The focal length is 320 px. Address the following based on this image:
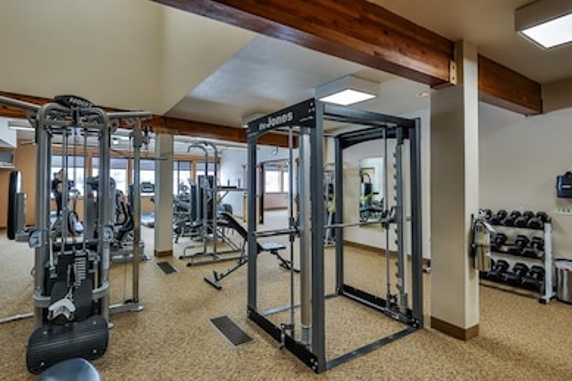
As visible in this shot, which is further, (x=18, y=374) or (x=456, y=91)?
(x=456, y=91)

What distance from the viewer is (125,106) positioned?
17.1ft

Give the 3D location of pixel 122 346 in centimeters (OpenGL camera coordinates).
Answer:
(-148, -141, -272)

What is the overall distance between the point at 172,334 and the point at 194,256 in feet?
10.9

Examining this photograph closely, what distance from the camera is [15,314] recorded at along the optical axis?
334cm

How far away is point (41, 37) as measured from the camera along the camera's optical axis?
437 centimetres

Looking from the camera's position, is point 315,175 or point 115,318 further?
point 115,318

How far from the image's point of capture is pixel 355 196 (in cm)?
738

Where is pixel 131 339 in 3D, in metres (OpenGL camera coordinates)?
(-1.47, -1.41, -2.86)

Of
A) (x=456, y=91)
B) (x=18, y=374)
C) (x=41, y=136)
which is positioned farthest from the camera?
(x=456, y=91)

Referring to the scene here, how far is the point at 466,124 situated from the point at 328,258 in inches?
160

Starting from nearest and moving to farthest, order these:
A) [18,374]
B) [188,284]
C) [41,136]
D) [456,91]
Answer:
1. [18,374]
2. [41,136]
3. [456,91]
4. [188,284]

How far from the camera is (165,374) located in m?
2.34

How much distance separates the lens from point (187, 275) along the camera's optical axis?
16.6 ft

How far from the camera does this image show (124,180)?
1174cm

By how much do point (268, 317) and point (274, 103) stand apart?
3.28 m

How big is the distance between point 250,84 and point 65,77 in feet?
9.50

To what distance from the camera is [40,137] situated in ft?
8.64

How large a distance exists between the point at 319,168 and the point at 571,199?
3752 mm

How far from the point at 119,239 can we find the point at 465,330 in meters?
4.37

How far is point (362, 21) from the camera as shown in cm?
250

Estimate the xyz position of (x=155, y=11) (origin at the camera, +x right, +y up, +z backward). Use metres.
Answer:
(-2.21, 2.96, -5.25)

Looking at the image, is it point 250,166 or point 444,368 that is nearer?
point 444,368
